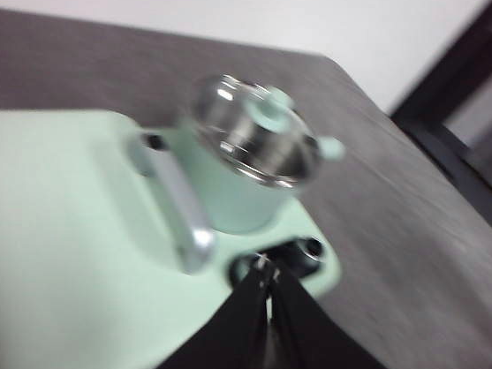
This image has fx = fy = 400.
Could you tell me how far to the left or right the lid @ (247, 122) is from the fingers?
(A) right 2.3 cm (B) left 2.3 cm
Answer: B
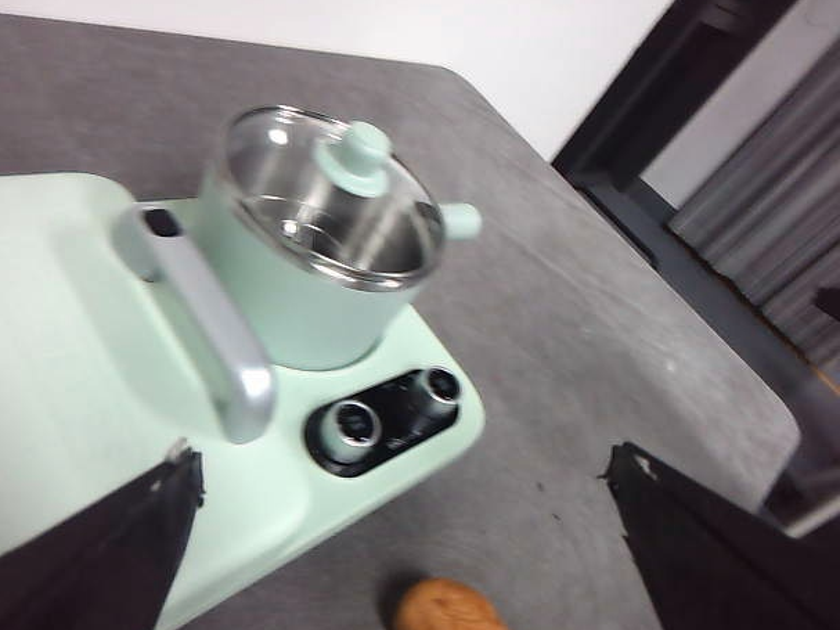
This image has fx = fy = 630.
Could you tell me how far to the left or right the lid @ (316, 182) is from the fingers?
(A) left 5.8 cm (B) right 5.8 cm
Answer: A
